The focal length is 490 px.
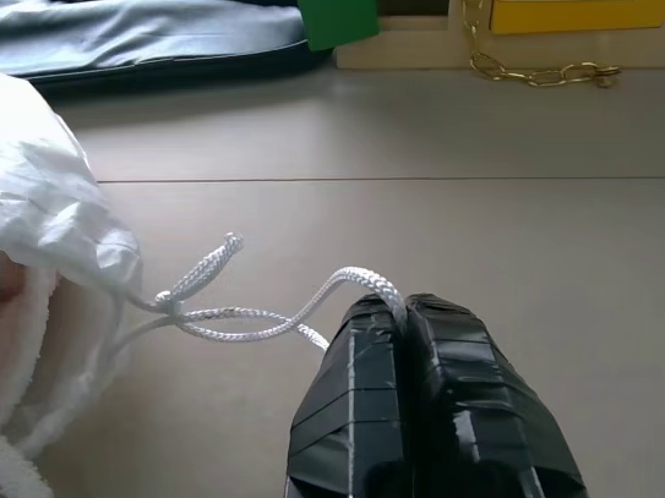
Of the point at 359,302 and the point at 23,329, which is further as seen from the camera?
the point at 23,329

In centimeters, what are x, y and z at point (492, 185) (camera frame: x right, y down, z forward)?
(8.0, -3.2, 23.9)

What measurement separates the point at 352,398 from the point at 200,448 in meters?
0.102

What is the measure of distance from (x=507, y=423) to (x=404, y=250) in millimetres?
149

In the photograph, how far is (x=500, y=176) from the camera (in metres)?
0.248

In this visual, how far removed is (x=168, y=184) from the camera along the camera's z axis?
262 mm

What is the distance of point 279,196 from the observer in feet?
0.812

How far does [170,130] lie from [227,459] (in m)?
0.233

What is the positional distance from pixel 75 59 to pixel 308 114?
162 mm

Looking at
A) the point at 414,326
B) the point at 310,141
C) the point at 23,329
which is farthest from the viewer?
the point at 310,141

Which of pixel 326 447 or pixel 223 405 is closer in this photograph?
pixel 326 447

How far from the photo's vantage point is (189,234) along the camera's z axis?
0.225 metres

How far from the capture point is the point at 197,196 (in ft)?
0.826

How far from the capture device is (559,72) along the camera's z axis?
0.316 metres

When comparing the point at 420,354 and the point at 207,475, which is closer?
the point at 420,354

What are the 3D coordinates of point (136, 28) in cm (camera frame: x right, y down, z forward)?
(-13.7, -15.4, 34.4)

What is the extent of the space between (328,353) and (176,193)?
0.647 feet

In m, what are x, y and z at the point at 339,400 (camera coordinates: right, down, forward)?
(0.001, 0.020, 0.063)

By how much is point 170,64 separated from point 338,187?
16.0 cm

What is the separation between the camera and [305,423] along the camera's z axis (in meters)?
0.064

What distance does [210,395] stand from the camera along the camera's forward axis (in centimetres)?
15.7

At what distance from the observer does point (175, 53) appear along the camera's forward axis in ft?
1.081

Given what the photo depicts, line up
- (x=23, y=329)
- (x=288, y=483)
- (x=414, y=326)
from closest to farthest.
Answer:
(x=288, y=483) → (x=414, y=326) → (x=23, y=329)
